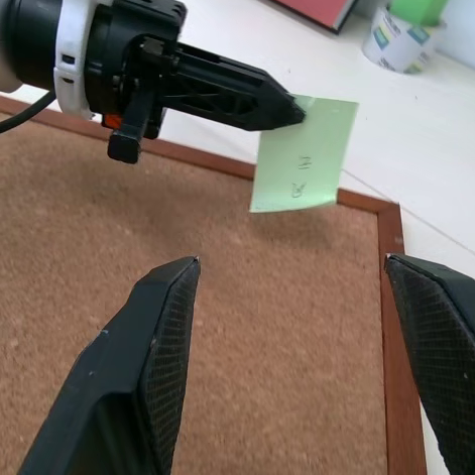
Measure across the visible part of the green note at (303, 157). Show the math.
True size ≈ 6.9 cm
Opposite edges: (296, 209), (312, 97)
Size in pixels = √((312 - 296)² + (209 - 97)²) = 113 px
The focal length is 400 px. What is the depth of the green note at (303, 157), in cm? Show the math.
Depth = focal length · true size / size in pixels = 400 · 6.9 / 113 = 24.4 cm
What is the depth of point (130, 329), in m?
0.07
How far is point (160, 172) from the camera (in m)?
0.28
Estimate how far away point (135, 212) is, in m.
0.25
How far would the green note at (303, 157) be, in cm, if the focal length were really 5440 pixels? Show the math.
Depth = focal length · true size / size in pixels = 5440 · 6.9 / 113 = 332.2 cm
